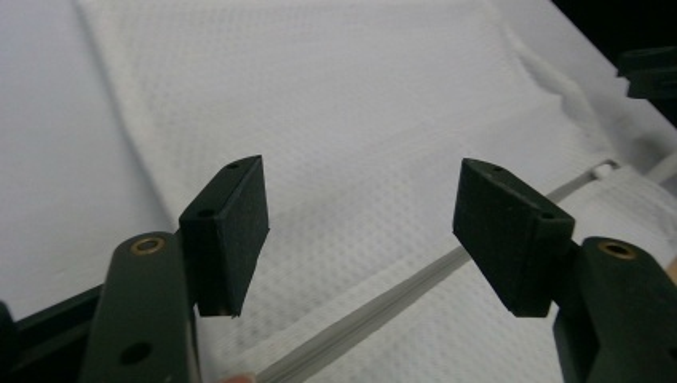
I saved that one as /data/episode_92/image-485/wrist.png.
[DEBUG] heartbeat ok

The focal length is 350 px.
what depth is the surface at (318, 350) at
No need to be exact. 16 cm
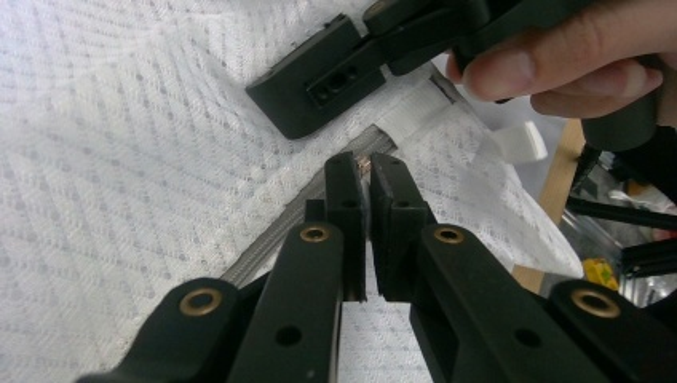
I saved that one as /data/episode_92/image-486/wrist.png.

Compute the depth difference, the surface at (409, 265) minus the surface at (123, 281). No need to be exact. -2 cm
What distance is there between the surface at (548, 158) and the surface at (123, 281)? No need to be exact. 23 cm
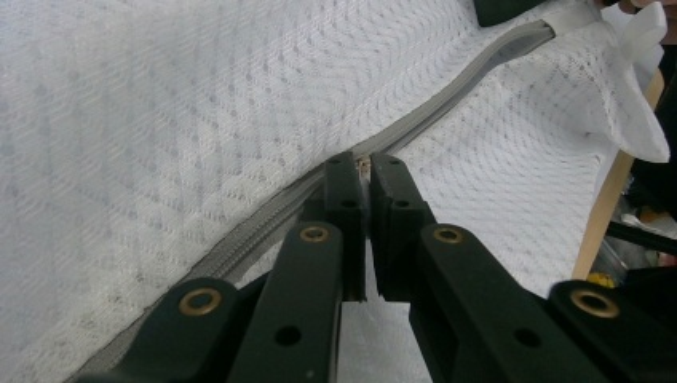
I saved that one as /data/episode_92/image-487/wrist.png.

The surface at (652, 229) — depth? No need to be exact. 146 cm
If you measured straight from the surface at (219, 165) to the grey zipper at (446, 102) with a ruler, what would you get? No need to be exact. 10 cm
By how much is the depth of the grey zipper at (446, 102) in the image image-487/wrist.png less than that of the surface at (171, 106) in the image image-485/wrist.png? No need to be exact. 3 cm
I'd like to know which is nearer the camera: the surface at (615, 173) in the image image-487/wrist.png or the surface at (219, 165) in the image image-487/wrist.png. the surface at (219, 165) in the image image-487/wrist.png
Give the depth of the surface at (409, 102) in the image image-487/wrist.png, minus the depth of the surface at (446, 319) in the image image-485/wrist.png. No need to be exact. -4 cm
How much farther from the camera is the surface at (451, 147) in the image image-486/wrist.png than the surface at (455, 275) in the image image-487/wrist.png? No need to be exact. 9 cm
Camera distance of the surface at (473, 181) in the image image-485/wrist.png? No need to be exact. 10 cm
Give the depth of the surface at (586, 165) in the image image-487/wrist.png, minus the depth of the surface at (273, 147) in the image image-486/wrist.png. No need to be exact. 4 cm
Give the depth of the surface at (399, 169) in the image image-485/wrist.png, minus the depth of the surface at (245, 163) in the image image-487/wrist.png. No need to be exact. 12 cm
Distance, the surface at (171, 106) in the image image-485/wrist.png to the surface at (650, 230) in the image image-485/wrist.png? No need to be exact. 38 cm
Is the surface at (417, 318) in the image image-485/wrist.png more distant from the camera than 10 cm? yes
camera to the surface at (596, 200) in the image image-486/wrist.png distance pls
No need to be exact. 140 cm
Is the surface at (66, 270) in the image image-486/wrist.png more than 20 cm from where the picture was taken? no
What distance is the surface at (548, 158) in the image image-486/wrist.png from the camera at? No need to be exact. 22 cm
